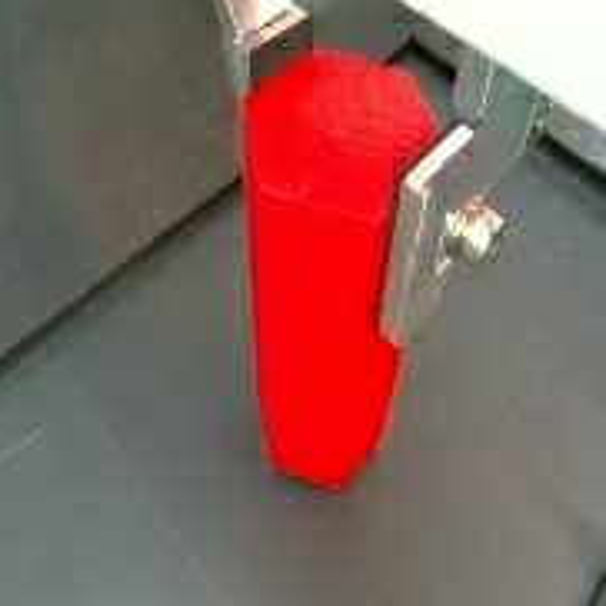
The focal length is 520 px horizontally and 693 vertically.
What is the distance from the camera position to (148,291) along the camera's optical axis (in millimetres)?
239

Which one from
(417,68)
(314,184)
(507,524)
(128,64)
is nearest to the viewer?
(314,184)

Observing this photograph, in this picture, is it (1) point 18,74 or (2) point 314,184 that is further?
(1) point 18,74

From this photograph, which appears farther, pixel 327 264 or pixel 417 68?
pixel 417 68

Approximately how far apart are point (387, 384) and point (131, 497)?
101 millimetres

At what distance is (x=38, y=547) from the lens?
181mm

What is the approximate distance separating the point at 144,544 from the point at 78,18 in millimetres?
164

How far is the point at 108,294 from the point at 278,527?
11.3cm

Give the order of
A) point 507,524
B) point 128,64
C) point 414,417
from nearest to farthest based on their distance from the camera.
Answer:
point 507,524, point 414,417, point 128,64

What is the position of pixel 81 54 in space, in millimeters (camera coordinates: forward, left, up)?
(224, 94, 79)

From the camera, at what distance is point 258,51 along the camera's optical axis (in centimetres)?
13.6

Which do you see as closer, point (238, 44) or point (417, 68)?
point (238, 44)

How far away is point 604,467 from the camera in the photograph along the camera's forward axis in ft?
0.68

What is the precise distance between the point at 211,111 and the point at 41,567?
0.17 m

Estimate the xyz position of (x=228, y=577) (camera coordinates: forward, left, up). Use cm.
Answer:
(17.9, 2.6, -7.3)

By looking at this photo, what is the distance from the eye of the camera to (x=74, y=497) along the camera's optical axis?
191 millimetres

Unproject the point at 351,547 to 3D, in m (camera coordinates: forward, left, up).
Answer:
(0.186, -0.018, -0.067)

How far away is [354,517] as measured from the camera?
19.2cm

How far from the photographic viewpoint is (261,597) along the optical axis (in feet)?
0.58

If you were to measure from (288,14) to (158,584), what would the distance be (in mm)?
143

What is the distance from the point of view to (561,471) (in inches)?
8.06

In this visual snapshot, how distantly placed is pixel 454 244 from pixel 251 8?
0.220ft

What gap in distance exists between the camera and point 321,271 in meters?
0.13
